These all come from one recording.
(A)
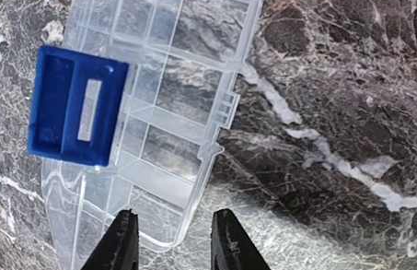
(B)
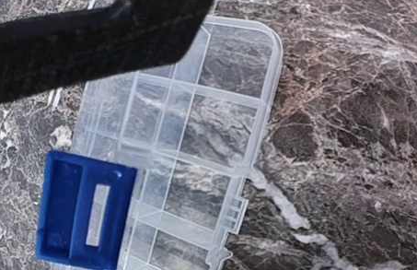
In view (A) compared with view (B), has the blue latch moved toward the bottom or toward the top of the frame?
Toward the top.
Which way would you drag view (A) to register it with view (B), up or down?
Down.
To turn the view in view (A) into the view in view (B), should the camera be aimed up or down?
Up.
